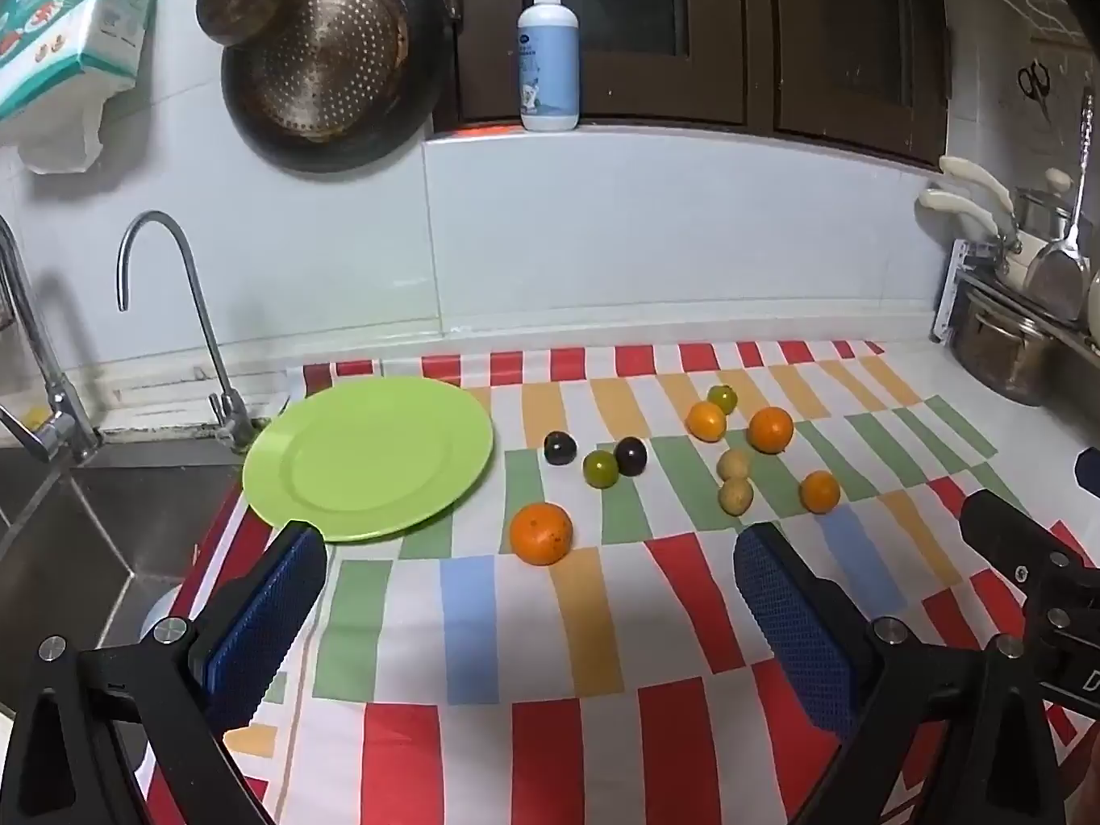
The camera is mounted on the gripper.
In terms of width, is the orange at (542, 527) smaller than 2cm?
A: Yes
B: No
B
In which direction, left or right, would the green plate at (363, 457) need to slide to be horizontally centred in this wrist-camera image?
A: left
B: right
B
Down or up in the picture: which way must the pan at (340, 82) go to end up at the orange at (542, 527)?
A: up
B: down
B
Considering only the image's vertical axis, to reach the striped cloth at (470, 716), which way does the green plate at (363, 457) need to move?
A: up
B: down
B
quick one: does the pan at (340, 82) move right or left to get to the orange at (542, 527)?
A: right
B: left
A
The green plate at (363, 457) remains still. In the picture, must the soap bottle travel down or up to get to it?
A: up
B: down
B
